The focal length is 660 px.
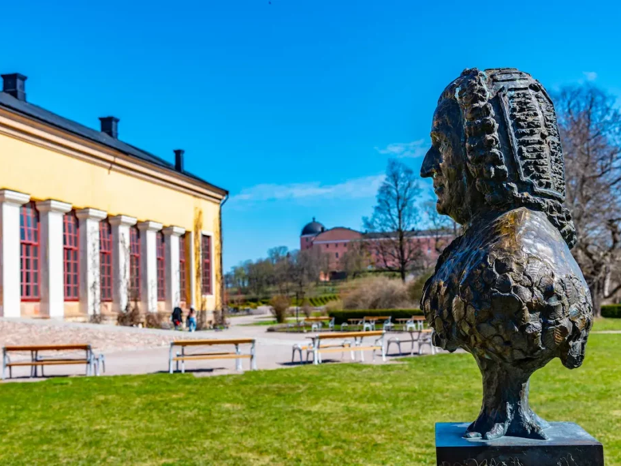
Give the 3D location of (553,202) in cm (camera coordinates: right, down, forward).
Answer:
(125, -16, 338)

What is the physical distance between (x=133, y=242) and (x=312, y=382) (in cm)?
2795

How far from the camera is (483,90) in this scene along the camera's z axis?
10.9 feet

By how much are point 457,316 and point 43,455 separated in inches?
222

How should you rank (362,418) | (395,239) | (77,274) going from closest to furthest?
(362,418), (77,274), (395,239)

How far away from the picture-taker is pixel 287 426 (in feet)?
26.7

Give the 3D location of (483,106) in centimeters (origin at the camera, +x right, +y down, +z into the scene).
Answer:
(86, -63, 329)

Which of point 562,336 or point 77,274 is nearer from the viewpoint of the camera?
point 562,336

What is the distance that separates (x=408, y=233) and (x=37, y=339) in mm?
33581

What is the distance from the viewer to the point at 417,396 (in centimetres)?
1014

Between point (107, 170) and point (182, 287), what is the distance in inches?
427

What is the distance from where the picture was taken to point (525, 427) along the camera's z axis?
319 cm

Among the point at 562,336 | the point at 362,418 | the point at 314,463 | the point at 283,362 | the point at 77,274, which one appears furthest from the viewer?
the point at 77,274

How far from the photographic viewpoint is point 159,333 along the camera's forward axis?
81.9 ft

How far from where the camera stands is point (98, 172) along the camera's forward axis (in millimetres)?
34074

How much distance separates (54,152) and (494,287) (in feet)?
101

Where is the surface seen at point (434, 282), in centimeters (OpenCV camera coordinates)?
(62, 25, 330)

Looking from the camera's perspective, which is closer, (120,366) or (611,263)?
(120,366)

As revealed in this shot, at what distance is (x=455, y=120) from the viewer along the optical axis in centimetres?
350

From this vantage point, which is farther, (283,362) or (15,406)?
(283,362)

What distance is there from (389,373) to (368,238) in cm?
4180

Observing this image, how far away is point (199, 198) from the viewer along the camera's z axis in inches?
1771

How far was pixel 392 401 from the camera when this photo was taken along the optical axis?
9821 millimetres
